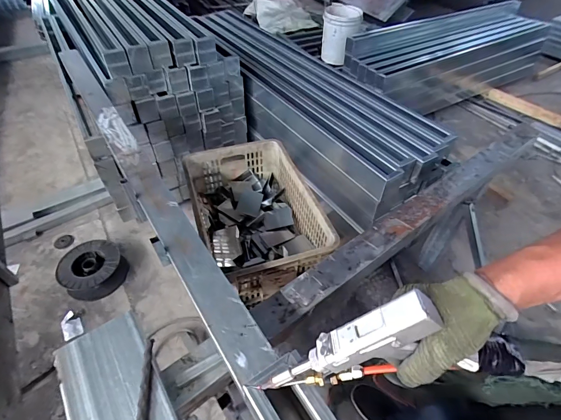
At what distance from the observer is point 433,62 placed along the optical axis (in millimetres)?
2039

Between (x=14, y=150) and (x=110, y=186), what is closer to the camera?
(x=110, y=186)

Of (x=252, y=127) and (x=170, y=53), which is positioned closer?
(x=170, y=53)

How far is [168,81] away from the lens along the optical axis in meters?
1.297

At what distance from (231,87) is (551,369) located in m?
1.421

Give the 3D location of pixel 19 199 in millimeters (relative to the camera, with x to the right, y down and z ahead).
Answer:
(-1417, -55, 1754)

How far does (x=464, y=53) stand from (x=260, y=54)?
57.96 inches

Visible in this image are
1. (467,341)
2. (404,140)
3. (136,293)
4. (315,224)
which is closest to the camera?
(467,341)

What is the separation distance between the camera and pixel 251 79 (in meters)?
1.499

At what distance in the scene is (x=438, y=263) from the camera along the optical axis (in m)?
1.505

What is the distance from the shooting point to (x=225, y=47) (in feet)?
5.065

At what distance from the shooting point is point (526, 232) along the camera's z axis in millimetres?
1777

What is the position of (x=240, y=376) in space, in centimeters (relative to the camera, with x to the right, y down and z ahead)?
(-6.5, 27.3, 53.0)

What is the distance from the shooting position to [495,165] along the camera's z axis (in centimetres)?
107.6

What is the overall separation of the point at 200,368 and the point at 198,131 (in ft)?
3.739

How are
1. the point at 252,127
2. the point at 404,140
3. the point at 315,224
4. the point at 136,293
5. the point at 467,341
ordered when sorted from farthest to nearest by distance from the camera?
the point at 252,127 > the point at 136,293 > the point at 404,140 > the point at 315,224 > the point at 467,341

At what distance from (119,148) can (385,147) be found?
85.0 cm

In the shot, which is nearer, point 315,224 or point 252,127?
point 315,224

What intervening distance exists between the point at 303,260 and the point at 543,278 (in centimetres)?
55.6

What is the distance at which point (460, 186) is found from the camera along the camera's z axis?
1012 mm

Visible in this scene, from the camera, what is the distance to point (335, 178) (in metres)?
1.265

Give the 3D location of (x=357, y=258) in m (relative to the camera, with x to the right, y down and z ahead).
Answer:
(0.195, 0.123, 0.818)

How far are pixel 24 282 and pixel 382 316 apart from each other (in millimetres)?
1643
